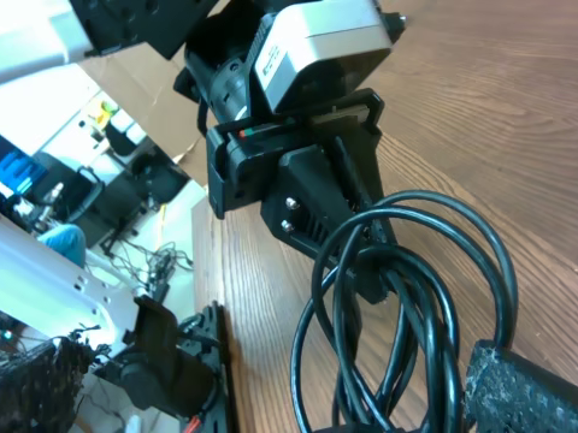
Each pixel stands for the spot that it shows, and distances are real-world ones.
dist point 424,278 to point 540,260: 26 cm
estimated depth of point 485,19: 68 cm
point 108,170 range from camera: 380 cm
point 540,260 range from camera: 35 cm
